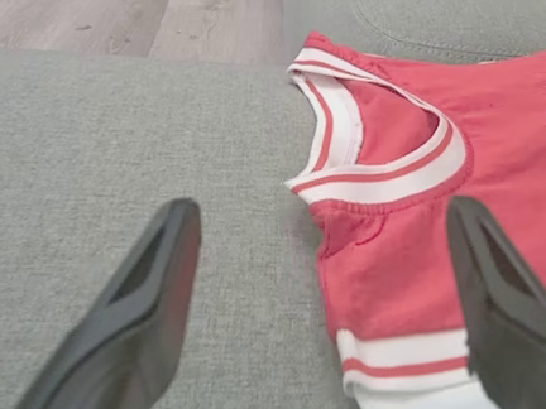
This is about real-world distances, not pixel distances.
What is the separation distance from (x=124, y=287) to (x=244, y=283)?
0.124 m

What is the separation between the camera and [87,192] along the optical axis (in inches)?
9.76

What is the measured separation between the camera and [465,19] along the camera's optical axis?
54.3 cm

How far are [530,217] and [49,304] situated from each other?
7.00 inches

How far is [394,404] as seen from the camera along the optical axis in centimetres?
17.2

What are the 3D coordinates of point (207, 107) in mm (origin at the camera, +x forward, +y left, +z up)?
(319, 33, 50)

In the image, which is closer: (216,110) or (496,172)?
(496,172)

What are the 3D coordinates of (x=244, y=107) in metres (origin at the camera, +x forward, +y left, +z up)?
(0.320, 0.014, 0.050)

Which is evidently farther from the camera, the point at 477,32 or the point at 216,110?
the point at 477,32

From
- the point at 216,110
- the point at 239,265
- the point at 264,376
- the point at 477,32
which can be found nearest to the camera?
the point at 264,376

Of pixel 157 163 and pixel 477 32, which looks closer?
pixel 157 163

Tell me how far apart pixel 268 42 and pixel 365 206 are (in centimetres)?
113.1

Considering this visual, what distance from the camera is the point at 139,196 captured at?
0.810 feet

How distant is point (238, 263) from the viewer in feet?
0.713

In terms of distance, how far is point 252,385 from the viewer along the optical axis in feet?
0.585

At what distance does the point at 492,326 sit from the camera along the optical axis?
8.1 centimetres

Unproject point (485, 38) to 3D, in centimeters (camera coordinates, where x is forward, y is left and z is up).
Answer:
(53.1, -19.0, 14.8)

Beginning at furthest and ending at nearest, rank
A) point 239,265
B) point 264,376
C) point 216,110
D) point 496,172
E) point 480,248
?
point 216,110 > point 496,172 > point 239,265 > point 264,376 > point 480,248

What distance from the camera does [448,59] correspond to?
1.728ft

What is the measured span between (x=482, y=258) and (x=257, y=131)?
21.6 cm

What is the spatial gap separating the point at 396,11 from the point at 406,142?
0.323 meters

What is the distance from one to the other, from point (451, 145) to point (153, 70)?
183mm

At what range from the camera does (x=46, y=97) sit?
0.323 m
